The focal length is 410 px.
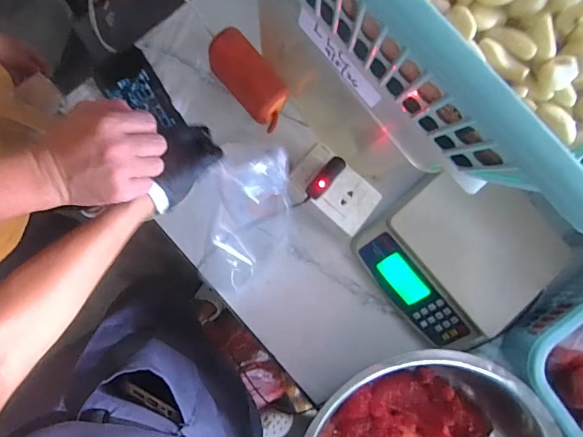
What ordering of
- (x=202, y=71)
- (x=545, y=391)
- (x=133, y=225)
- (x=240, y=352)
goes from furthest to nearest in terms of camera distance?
(x=240, y=352) > (x=202, y=71) > (x=545, y=391) > (x=133, y=225)

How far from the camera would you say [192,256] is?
0.584 meters

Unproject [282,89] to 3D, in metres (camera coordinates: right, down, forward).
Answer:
(-0.012, -0.166, 0.526)

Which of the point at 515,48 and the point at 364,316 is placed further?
the point at 364,316

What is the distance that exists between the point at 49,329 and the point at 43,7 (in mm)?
1245

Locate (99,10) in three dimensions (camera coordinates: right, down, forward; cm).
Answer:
(-53.0, -57.3, 110.6)

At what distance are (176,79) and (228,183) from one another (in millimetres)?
217

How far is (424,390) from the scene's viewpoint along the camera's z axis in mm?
606

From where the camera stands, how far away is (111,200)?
36.9cm

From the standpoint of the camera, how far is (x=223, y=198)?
1.636 feet

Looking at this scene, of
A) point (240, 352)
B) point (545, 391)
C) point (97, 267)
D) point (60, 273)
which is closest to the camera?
point (60, 273)

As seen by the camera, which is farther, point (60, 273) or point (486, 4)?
point (60, 273)

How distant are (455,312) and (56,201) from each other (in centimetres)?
51.7

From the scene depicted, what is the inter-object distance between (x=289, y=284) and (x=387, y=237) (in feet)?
0.521

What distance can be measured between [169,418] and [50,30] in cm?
123.4

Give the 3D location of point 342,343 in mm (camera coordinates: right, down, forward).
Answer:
(76, 189, 623)

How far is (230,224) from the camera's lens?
1.746ft

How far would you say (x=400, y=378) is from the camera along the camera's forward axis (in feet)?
1.962

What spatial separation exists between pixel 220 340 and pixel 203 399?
659mm

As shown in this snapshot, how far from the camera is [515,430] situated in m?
0.604

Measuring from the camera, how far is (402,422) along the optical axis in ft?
1.984

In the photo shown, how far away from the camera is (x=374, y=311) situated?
2.026 feet

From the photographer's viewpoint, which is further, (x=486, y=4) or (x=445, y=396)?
(x=445, y=396)
